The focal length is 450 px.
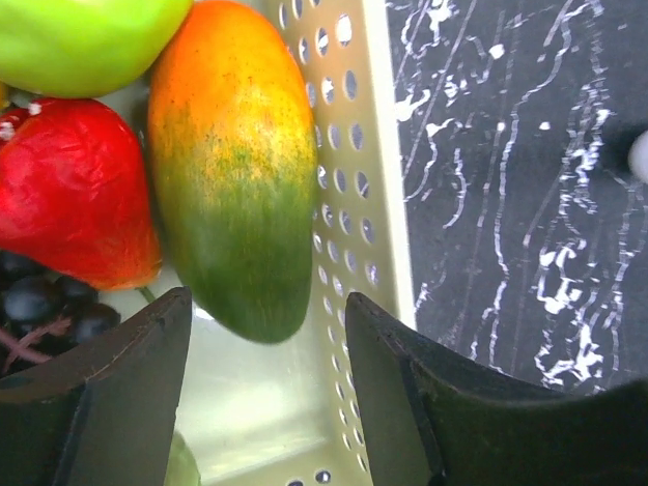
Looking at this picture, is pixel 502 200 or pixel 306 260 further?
pixel 502 200

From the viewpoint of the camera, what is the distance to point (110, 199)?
134 mm

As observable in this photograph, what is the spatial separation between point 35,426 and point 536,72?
0.853 feet

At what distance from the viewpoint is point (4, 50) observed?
0.106 m

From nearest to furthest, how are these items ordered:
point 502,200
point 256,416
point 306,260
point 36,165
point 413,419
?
point 413,419 → point 36,165 → point 306,260 → point 256,416 → point 502,200

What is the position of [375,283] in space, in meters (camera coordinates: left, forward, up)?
(-0.017, 0.152, -0.013)

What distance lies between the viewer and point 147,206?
151 mm

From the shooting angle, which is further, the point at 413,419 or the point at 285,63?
the point at 285,63

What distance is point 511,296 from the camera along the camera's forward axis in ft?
0.875

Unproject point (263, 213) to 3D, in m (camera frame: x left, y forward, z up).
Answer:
(0.019, 0.141, 0.009)

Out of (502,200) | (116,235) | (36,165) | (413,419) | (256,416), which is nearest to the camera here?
(413,419)

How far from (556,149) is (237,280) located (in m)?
0.196

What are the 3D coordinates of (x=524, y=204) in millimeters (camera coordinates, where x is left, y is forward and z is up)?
(-107, 255, 21)

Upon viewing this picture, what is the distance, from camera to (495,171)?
0.244 metres

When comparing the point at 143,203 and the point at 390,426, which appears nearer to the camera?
the point at 390,426

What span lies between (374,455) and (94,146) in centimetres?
11.6

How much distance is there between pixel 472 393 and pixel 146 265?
0.131 m

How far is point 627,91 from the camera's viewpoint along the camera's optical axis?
262 millimetres

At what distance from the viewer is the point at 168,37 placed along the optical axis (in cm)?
12.7

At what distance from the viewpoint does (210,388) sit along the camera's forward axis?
0.708ft

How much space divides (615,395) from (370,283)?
0.378ft

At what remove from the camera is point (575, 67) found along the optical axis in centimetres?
24.7

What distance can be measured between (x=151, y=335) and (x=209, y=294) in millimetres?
51
